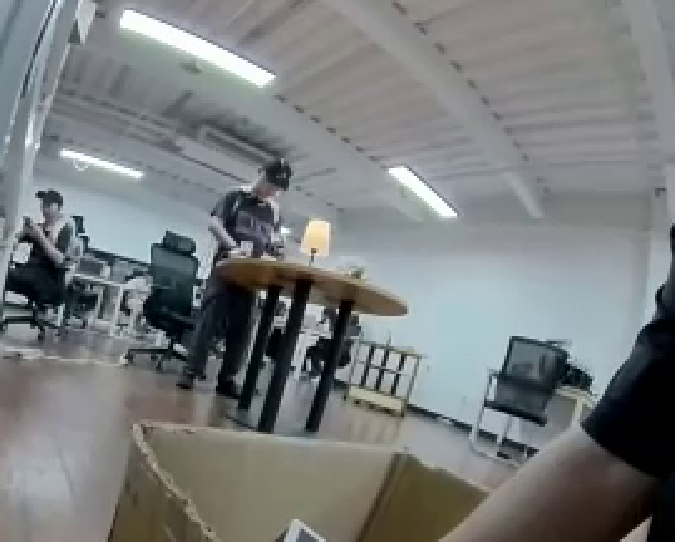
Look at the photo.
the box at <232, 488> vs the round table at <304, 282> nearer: The box.
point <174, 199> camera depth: 463 cm.
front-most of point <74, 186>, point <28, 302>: Point <28, 302>.
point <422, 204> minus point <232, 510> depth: 512 cm.
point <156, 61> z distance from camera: 317 cm.
